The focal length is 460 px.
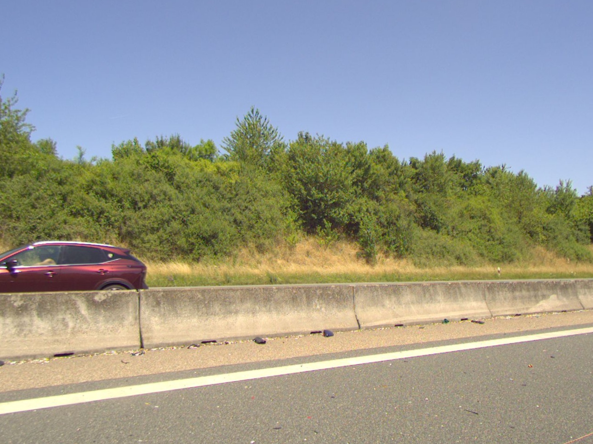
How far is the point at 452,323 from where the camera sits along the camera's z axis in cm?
899

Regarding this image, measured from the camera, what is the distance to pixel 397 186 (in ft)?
148

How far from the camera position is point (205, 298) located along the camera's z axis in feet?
23.2

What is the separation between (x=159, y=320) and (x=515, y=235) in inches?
1972

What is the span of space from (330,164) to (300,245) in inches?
298

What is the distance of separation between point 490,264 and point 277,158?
2053 cm

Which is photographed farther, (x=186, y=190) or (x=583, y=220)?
(x=583, y=220)

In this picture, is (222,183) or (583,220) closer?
(222,183)

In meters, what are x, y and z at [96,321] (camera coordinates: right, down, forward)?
(-2.77, 1.32, 6.15)

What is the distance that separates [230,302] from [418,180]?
48843 mm

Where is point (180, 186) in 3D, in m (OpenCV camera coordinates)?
(-7.98, -2.36, 31.26)

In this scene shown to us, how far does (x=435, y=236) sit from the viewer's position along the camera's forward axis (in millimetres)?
40959

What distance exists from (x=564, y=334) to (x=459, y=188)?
52780 mm

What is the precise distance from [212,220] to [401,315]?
71.8 feet

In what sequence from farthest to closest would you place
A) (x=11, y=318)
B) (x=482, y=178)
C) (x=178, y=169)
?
(x=482, y=178)
(x=178, y=169)
(x=11, y=318)

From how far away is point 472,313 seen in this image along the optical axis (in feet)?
33.8

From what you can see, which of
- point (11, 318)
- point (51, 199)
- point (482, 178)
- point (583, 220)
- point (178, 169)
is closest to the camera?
point (11, 318)

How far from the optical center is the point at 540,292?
1213 cm

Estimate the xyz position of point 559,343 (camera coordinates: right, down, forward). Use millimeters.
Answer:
(4216, 1879, 7360)

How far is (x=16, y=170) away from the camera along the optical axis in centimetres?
2737

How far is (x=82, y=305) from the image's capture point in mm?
6116

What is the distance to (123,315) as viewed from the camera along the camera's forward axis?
6.36 meters

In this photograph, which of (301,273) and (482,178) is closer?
(301,273)
